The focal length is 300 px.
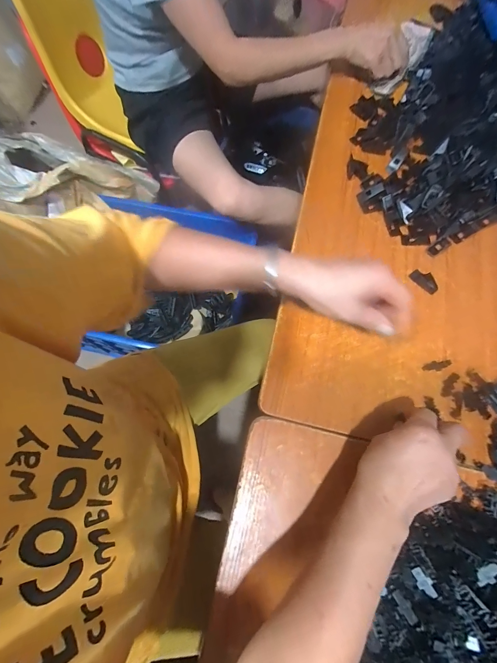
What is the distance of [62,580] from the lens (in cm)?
20.3

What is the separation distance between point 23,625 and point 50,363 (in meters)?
0.169

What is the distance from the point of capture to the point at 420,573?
1.008 ft

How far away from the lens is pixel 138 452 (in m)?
0.339

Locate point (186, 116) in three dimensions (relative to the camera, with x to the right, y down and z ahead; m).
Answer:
(-0.153, -0.518, 0.709)

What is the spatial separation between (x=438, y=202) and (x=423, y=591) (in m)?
0.504

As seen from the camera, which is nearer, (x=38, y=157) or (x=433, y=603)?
(x=433, y=603)

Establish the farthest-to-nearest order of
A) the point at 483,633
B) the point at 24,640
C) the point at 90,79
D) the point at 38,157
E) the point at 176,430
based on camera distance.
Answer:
1. the point at 90,79
2. the point at 38,157
3. the point at 176,430
4. the point at 483,633
5. the point at 24,640

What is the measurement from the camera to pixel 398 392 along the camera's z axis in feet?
1.315

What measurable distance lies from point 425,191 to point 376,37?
0.290 m

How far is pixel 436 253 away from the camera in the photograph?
472 millimetres

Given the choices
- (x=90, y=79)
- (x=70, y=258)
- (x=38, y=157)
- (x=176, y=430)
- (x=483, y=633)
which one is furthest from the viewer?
(x=90, y=79)

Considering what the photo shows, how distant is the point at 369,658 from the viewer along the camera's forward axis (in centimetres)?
30.1

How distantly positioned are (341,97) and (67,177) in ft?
2.248

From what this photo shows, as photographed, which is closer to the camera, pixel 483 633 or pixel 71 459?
pixel 71 459

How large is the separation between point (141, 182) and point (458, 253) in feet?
2.530

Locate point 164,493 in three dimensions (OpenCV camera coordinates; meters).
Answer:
(-0.111, 0.210, 0.380)

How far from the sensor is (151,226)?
0.332m

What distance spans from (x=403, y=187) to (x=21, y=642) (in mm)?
652

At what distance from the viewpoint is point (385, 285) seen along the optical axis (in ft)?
0.993

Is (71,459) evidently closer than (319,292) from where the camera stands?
Yes

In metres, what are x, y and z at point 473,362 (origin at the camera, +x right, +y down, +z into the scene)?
(0.299, 0.042, 0.416)

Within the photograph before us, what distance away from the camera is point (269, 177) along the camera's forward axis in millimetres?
945
